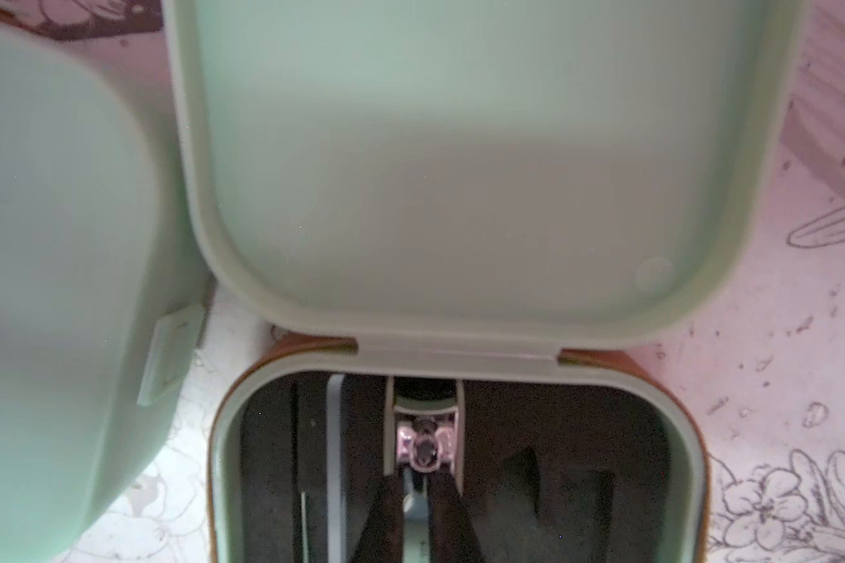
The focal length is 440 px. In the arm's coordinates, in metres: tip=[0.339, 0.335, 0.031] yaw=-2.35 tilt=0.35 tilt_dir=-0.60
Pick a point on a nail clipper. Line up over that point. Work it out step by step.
Nail clipper: at (424, 441)
Spot straight below the gripper: (418, 490)
Error right in the picture ≈ 0.002 m
Error up in the picture ≈ 0.011 m
Picture right, in the arm's axes = (cos(yaw), sin(yaw)) = (cos(-2.35), sin(-2.35)) = (-0.703, -0.711)
Picture up, in the arm's axes = (-sin(yaw), cos(yaw)) = (0.711, -0.703)
Move = error right × picture right + error up × picture up = 0.002 × (-0.703, -0.711) + 0.011 × (0.711, -0.703) = (0.006, -0.009) m
Goal = tip + move = (0.339, 0.335) + (0.006, -0.009) = (0.345, 0.326) m
Distance to move = √(0.006² + (-0.009)²) = 0.011 m
Lined up to begin with (within 0.02 m)? 0.011 < 0.02, so yes
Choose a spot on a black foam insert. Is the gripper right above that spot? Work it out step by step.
Black foam insert: at (542, 512)
Spot straight below the gripper: (418, 490)
Error right in the picture ≈ 0.030 m
Error up in the picture ≈ -0.007 m
Picture right, in the arm's axes = (cos(yaw), sin(yaw)) = (cos(-2.35), sin(-2.35)) = (-0.703, -0.711)
Picture up, in the arm's axes = (-sin(yaw), cos(yaw)) = (0.711, -0.703)
Move = error right × picture right + error up × picture up = 0.030 × (-0.703, -0.711) + (-0.007) × (0.711, -0.703) = (-0.026, -0.016) m
Goal = tip + move = (0.339, 0.335) + (-0.026, -0.016) = (0.313, 0.319) m
Distance to move = √((-0.026)² + (-0.016)²) = 0.031 m
Lined up (within 0.02 m)? 0.031 ≥ 0.02, so no
